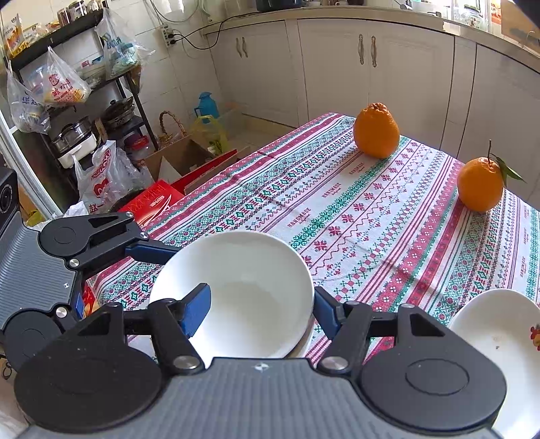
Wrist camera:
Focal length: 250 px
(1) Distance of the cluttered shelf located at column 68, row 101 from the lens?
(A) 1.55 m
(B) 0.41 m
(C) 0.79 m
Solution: C
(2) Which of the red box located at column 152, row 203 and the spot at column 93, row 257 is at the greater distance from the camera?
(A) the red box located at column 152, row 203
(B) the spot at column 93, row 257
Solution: A
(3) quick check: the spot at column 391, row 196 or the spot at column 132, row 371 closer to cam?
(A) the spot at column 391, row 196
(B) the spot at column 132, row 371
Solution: B
